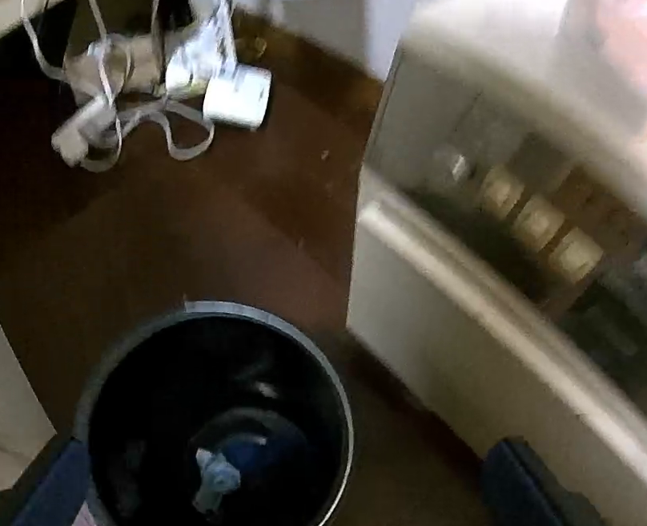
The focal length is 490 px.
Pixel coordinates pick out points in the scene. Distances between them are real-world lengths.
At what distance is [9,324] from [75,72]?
1.701 ft

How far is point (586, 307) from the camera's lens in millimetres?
292

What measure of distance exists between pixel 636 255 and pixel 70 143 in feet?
2.909

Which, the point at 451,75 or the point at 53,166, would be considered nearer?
the point at 451,75

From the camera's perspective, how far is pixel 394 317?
0.487 m

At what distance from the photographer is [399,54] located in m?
0.315

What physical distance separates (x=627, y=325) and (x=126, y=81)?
96.7 cm

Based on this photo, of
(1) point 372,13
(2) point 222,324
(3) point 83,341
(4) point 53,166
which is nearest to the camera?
(2) point 222,324

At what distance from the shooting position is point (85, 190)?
0.801 meters

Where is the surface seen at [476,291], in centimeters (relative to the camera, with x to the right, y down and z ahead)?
(11.7, 2.0, 36.1)

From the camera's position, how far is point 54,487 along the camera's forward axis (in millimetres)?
82

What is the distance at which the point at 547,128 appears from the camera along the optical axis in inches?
10.49

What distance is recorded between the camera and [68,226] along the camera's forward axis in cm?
75.9

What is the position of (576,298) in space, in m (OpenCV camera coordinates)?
(0.170, 0.021, 0.296)

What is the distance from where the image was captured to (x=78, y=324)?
66.6 centimetres

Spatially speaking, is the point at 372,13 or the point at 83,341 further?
the point at 372,13

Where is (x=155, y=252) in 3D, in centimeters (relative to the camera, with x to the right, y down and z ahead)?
(-26.0, -1.9, 73.2)

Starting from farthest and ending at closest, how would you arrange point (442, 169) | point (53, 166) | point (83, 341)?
point (53, 166), point (83, 341), point (442, 169)

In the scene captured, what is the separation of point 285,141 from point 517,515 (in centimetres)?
81.9

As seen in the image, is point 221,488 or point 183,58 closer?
point 221,488

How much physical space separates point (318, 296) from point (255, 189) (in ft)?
0.727

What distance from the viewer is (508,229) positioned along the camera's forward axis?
12.48 inches

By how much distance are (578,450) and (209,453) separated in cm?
40.3
